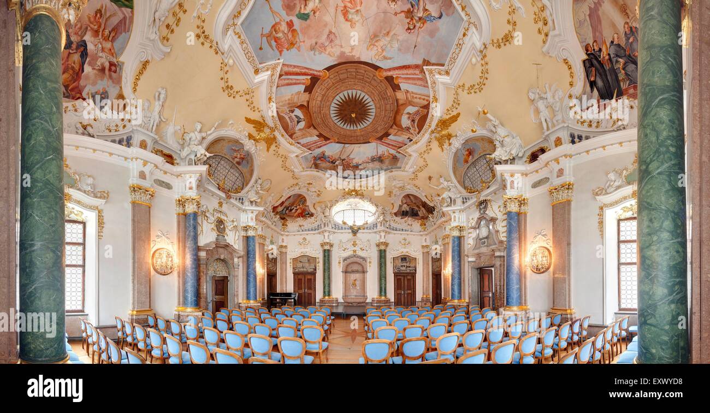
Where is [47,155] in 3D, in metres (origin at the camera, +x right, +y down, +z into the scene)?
(-3.69, -0.61, 5.35)

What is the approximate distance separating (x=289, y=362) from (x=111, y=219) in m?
8.45

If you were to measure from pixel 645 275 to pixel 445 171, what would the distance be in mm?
17877

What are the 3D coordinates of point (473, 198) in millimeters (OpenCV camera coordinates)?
(5620, -402, 21141)

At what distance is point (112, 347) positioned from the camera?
23.4ft

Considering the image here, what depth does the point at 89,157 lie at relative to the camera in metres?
12.8

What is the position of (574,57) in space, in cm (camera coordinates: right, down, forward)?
(626, -425, 1266)

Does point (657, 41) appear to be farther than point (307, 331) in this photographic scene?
No

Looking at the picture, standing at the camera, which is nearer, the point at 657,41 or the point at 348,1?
the point at 657,41

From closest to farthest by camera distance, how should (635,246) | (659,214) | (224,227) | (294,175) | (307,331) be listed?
(659,214) → (307,331) → (635,246) → (224,227) → (294,175)

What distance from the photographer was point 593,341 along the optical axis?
717cm

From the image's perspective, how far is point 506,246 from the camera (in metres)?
16.3

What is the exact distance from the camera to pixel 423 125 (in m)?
20.0

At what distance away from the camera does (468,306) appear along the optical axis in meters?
20.9

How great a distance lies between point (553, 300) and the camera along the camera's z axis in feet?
46.3

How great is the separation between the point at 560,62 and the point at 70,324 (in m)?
15.8

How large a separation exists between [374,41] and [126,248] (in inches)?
430

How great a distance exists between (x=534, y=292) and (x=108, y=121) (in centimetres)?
1458

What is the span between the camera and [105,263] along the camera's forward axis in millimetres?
12984

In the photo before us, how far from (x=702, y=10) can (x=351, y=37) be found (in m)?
12.3

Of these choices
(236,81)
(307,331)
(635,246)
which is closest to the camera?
(307,331)

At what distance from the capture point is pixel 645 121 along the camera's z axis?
17.2 feet

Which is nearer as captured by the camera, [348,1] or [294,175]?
[348,1]
